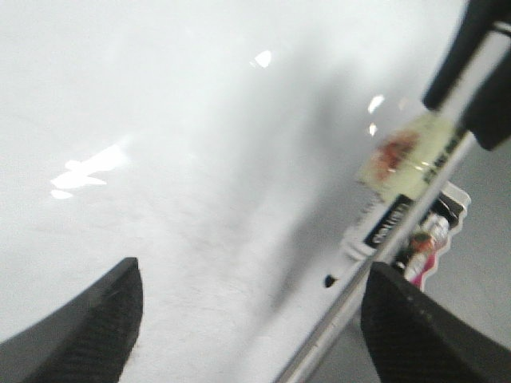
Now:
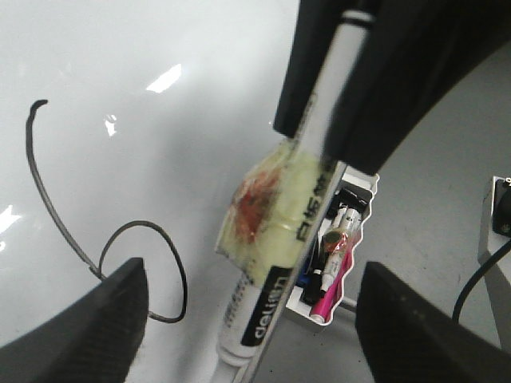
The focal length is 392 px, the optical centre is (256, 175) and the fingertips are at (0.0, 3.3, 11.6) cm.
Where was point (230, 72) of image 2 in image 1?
[382, 57]
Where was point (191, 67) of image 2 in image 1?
[348, 51]
